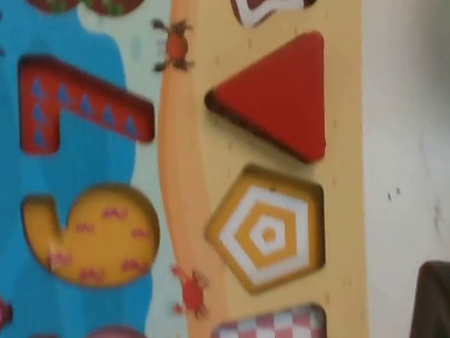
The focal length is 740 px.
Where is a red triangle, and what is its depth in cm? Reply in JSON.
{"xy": [275, 97], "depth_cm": 20.5}
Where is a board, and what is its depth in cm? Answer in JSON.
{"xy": [88, 114], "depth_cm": 21.0}
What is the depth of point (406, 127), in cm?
22.0
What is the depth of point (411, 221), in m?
0.22
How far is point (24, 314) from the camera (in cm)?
21.2
